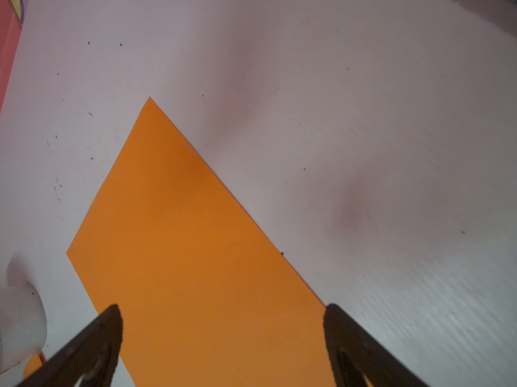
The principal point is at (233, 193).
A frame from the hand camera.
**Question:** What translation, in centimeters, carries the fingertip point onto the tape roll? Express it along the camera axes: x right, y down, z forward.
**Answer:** (-27.7, 9.3, 18.1)

